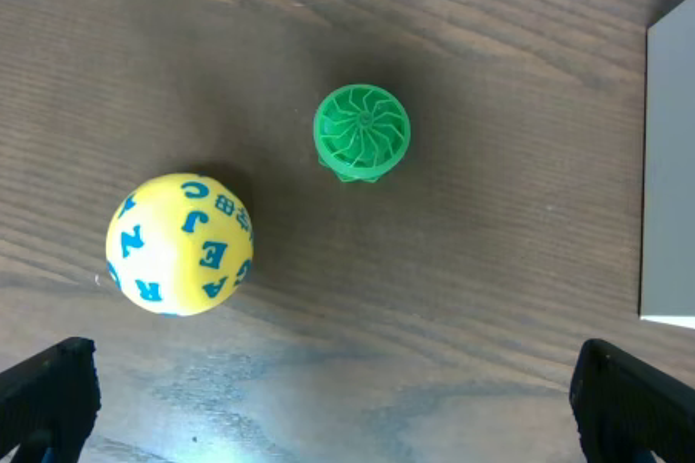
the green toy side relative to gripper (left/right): right
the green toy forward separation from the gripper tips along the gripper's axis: 18.1 centimetres
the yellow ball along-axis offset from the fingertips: 10.5 centimetres
